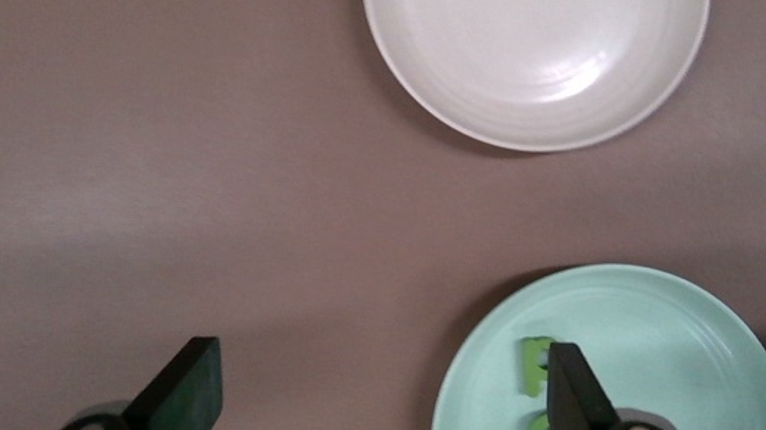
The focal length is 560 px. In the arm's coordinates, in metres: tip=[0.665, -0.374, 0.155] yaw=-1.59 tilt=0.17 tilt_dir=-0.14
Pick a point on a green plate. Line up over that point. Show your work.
Green plate: at (670, 354)
Spot straight below the gripper: (399, 286)
Error right in the picture ≈ 0.158 m
Error up in the picture ≈ -0.043 m
Picture right, in the arm's axes = (cos(yaw), sin(yaw)) = (cos(-1.59), sin(-1.59)) = (-0.019, -1.000)
Picture up, in the arm's axes = (-sin(yaw), cos(yaw)) = (1.000, -0.019)
Move = error right × picture right + error up × picture up = 0.158 × (-0.019, -1.000) + (-0.043) × (1.000, -0.019) = (-0.046, -0.157) m
New position = tip + move = (0.665, -0.374) + (-0.046, -0.157) = (0.619, -0.531) m
Distance to move = √((-0.046)² + (-0.157)²) = 0.164 m
Already lined up (within 0.02 m)? 0.164 ≥ 0.02, so no
